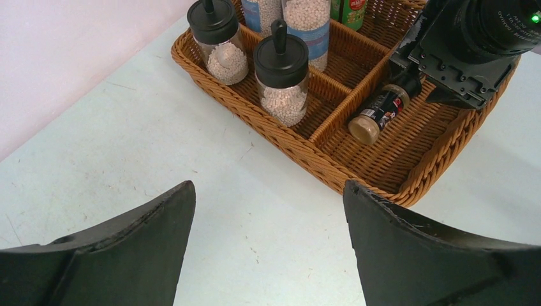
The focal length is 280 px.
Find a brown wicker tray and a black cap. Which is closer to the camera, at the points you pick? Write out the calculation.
Brown wicker tray: at (399, 166), depth ≈ 33.9 cm
Black cap: at (281, 52), depth ≈ 29.4 cm
Depths: 29.4 < 33.9
Answer: black cap
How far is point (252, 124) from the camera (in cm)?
38.9
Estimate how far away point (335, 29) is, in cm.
39.3
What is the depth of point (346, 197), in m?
0.142
